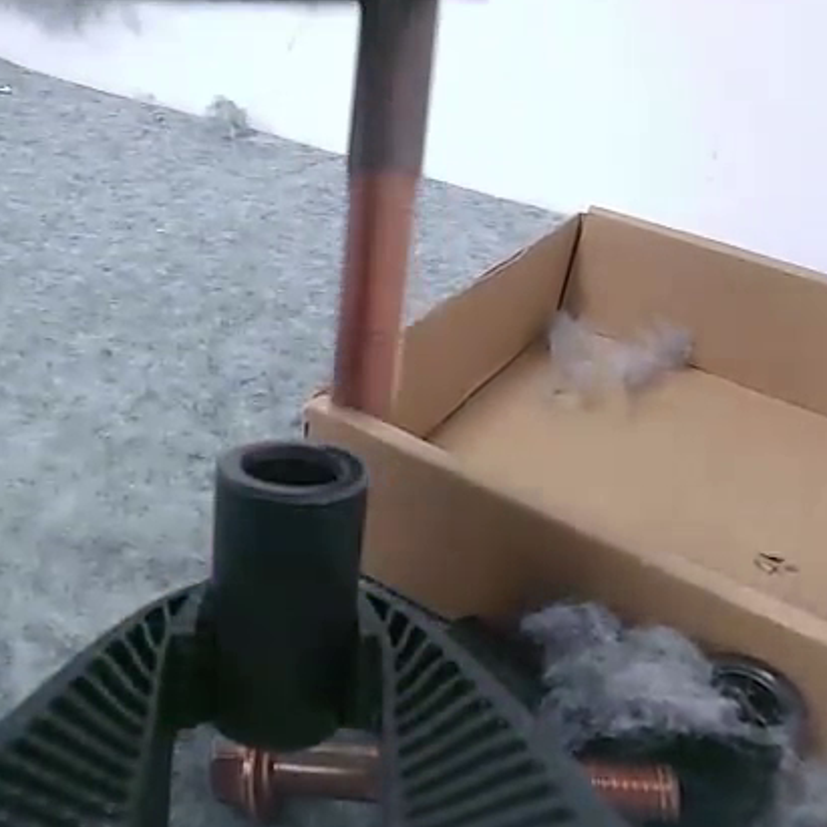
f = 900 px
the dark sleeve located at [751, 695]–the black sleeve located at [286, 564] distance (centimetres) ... 9
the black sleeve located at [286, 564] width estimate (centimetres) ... 2
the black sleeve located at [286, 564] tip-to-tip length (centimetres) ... 4
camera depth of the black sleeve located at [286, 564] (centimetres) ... 11
